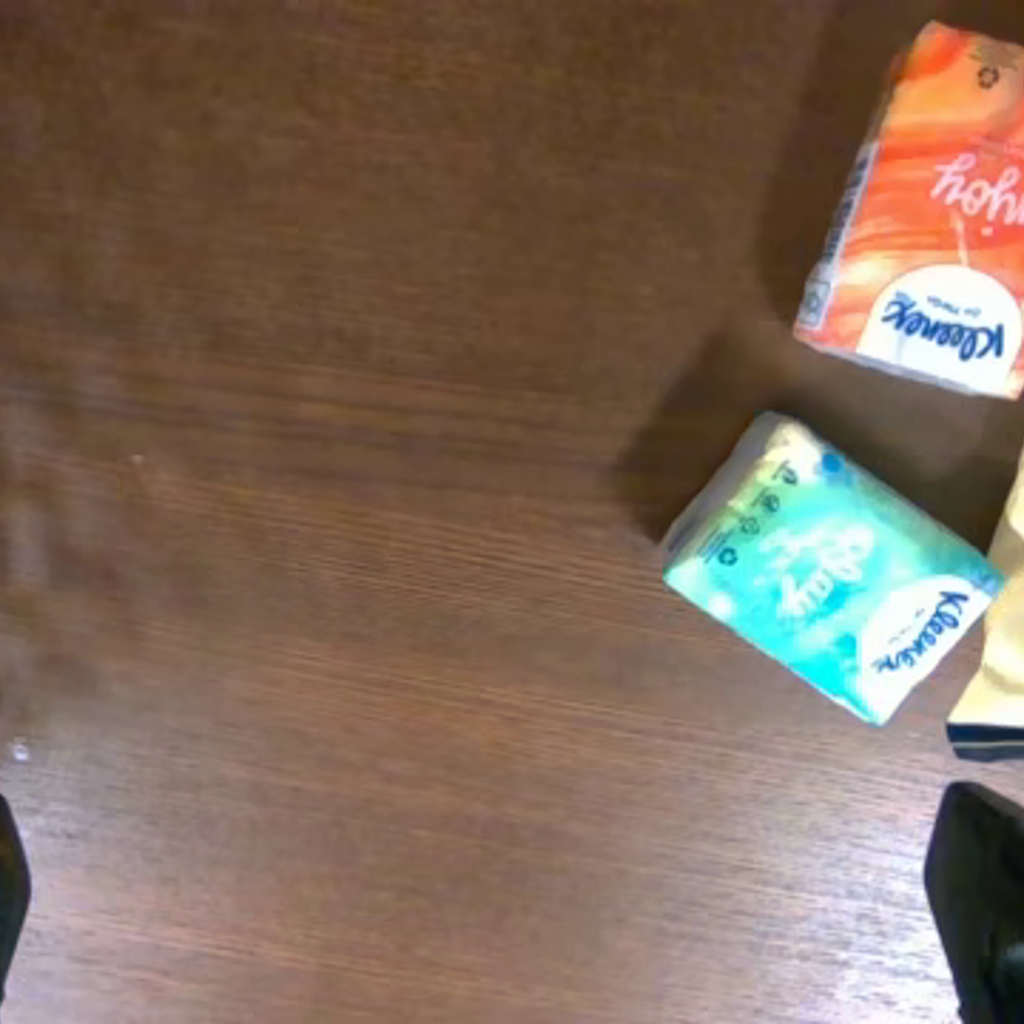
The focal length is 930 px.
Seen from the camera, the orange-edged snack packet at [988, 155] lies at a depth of 8 in.
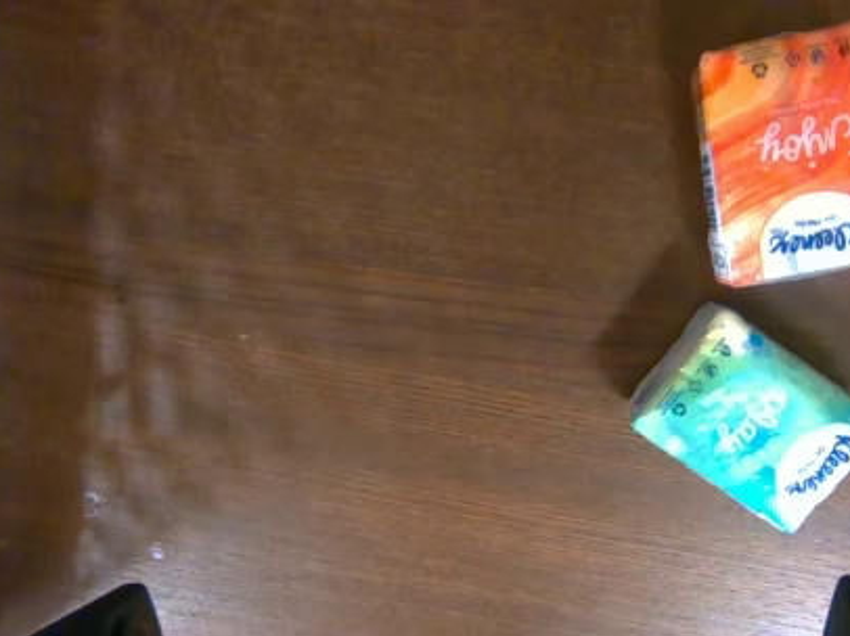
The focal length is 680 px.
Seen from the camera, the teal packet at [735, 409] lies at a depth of 9 in.
